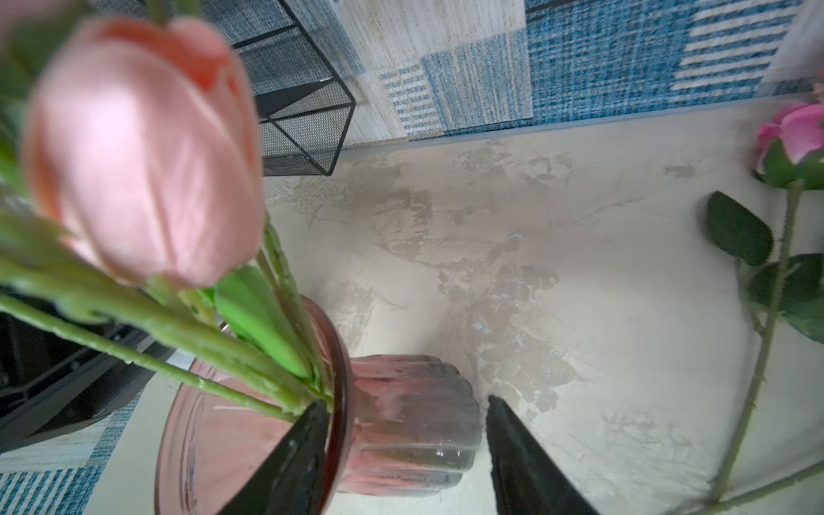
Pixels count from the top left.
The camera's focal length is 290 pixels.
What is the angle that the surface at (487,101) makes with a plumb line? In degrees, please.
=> About 3°.
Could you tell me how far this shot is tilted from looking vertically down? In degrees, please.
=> About 36°.
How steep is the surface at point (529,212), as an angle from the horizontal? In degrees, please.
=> About 0°.
